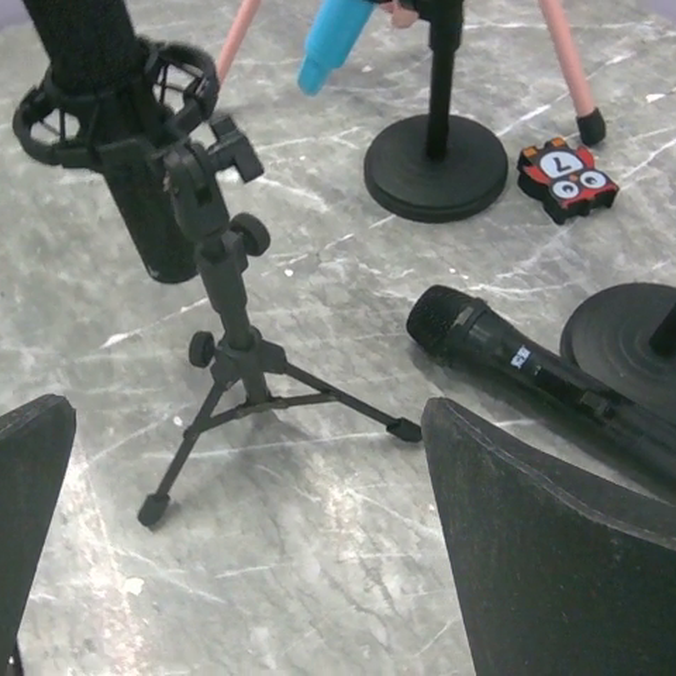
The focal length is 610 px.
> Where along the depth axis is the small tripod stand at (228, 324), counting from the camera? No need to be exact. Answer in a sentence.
The camera is separated from the small tripod stand at (228, 324) by 12 in.
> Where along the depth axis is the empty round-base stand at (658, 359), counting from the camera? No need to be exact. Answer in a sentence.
The camera is separated from the empty round-base stand at (658, 359) by 15 in.
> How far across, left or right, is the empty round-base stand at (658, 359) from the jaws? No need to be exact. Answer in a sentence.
Measured sideways from the fingers, the position of the empty round-base stand at (658, 359) is 10 in to the right.
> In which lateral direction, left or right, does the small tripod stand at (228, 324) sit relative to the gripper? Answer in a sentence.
From the hand's current position, the small tripod stand at (228, 324) is to the left.
